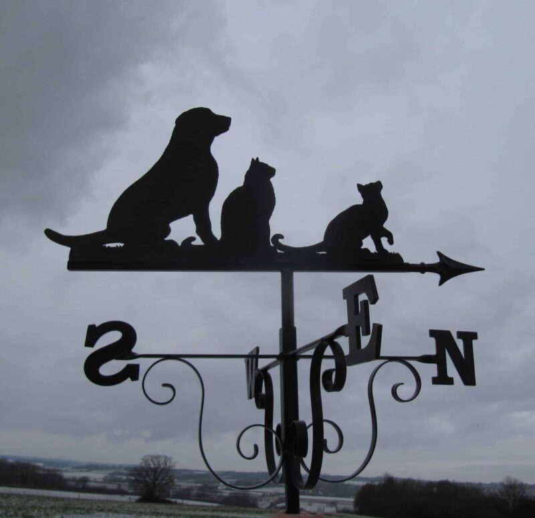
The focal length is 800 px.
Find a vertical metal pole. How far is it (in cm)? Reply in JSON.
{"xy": [289, 385], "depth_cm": 124.3}
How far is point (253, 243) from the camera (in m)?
1.329
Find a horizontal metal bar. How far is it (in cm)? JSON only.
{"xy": [200, 355], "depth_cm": 124.8}
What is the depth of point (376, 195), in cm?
144.5
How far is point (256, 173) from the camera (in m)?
1.383
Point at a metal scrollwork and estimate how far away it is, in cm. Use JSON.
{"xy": [317, 411], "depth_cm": 110.2}
